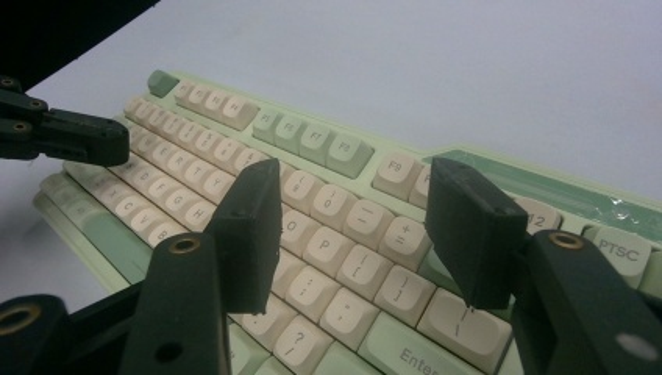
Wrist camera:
What's the range from the camera to the surface at (456, 278), in inches?
Answer: 3.5 inches
Which is further off, the surface at (56, 246) or the surface at (406, 235)?
Answer: the surface at (56, 246)
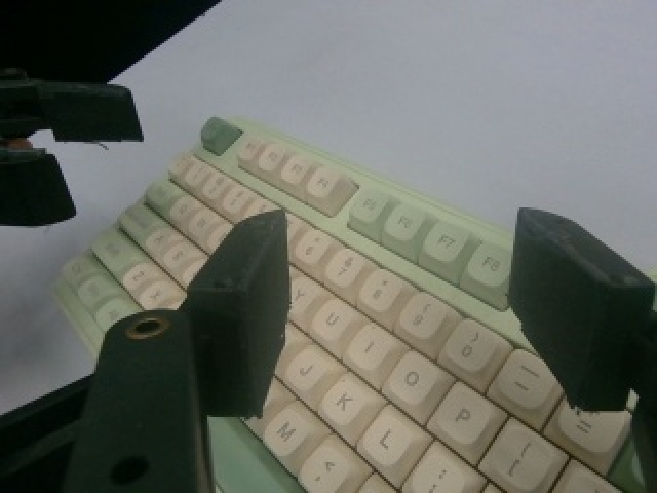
What's the range from the camera to the surface at (122, 257), in inches?
Answer: 9.0 inches
Which is further off, the surface at (567, 95) or the surface at (391, 208)?
Answer: the surface at (567, 95)
